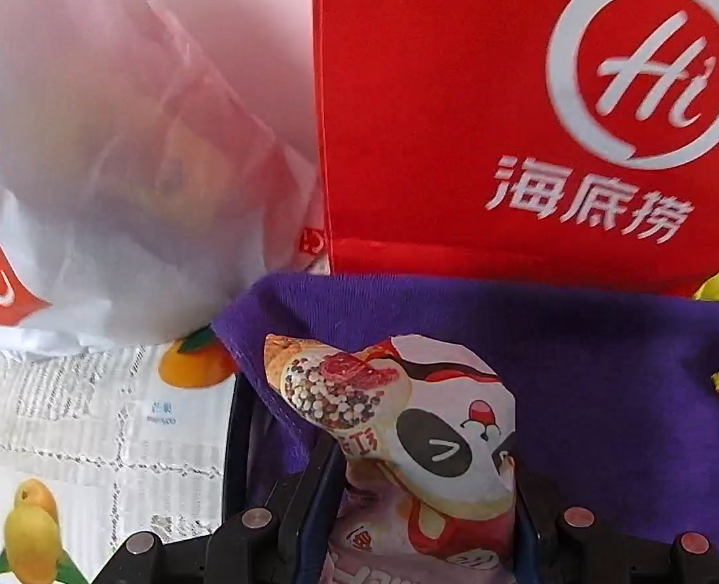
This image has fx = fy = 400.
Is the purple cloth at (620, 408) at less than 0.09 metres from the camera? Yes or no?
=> No.
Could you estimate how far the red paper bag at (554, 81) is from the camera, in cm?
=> 10.7 centimetres.
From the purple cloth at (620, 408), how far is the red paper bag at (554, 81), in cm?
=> 16.8 centimetres.
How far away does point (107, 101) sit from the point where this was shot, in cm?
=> 10.4 centimetres.
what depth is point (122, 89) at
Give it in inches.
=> 4.3 inches.
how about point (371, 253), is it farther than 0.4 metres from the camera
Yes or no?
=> No.
